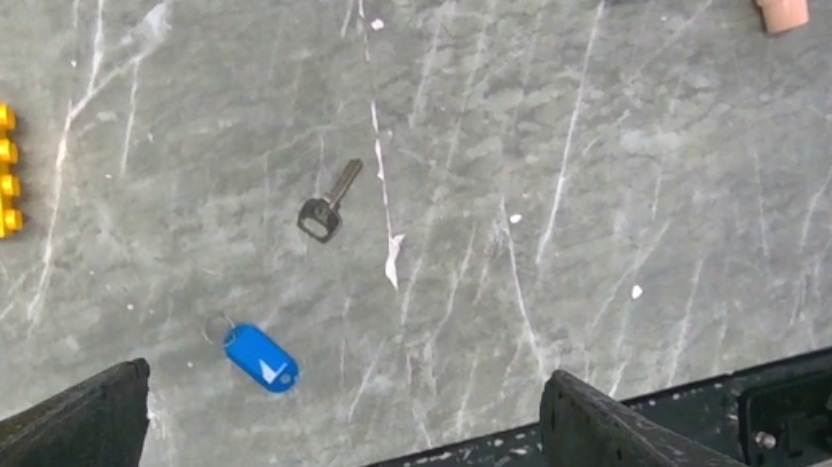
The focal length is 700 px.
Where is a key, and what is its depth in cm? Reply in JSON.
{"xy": [318, 217], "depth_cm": 39.5}
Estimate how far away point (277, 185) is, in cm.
38.6
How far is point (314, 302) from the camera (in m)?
0.40
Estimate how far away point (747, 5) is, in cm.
47.8
